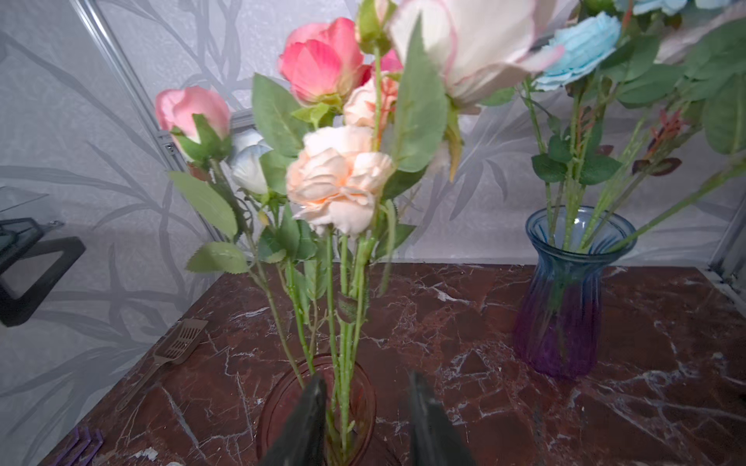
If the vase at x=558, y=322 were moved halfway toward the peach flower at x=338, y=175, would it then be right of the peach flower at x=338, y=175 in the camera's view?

yes

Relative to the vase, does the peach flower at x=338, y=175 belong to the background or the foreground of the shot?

the foreground

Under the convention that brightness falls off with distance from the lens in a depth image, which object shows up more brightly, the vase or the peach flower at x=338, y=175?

the peach flower

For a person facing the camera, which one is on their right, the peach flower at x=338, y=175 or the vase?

the peach flower

